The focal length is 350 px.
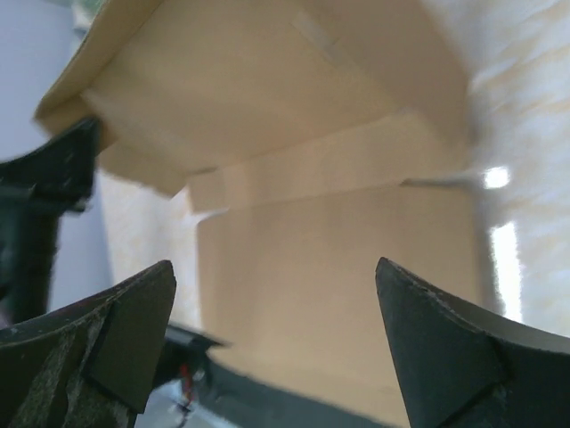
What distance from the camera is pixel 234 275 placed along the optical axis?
491mm

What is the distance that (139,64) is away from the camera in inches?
10.95

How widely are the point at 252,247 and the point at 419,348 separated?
0.36m

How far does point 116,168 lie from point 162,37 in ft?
0.76

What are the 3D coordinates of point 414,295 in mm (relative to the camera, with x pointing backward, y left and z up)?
(-106, -40, -24)

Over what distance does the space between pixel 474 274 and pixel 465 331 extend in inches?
8.86

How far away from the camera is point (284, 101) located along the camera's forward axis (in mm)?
302

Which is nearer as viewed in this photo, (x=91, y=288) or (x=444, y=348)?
(x=444, y=348)

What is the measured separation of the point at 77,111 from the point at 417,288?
36.2 centimetres

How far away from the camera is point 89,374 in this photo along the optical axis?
3.13 inches

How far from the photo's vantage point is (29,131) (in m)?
0.73

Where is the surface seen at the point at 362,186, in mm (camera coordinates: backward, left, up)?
(-333, -74, 29)

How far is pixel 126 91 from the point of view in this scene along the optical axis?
12.45 inches

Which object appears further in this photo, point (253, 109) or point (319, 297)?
point (319, 297)

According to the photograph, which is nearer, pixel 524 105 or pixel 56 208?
pixel 524 105

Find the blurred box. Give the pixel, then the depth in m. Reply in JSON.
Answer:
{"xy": [338, 259], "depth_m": 0.361}

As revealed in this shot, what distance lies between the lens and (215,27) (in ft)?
0.76

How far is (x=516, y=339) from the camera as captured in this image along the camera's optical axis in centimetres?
6.7
